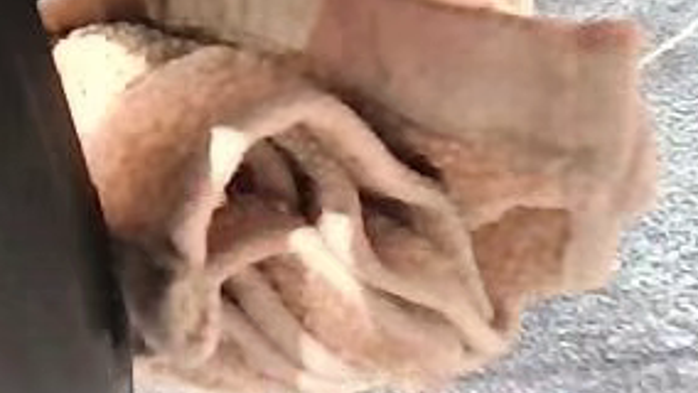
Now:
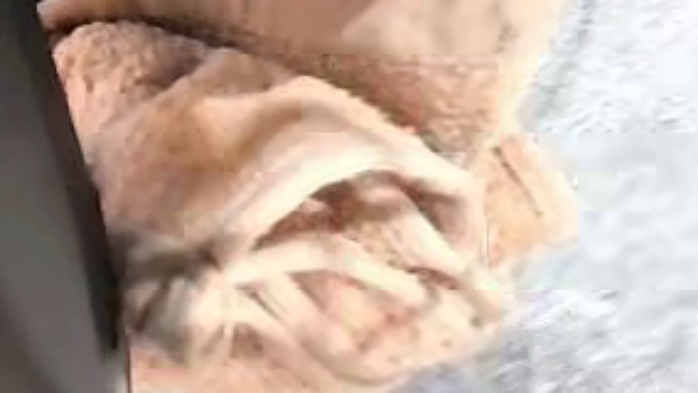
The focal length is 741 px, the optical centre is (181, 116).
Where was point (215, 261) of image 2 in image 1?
moved
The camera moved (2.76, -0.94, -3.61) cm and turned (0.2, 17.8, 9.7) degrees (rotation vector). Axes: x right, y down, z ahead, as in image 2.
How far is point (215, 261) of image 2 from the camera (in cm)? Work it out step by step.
In image 1: it moved, so can't triangulate
Depth by eye ≈ 8.7 cm
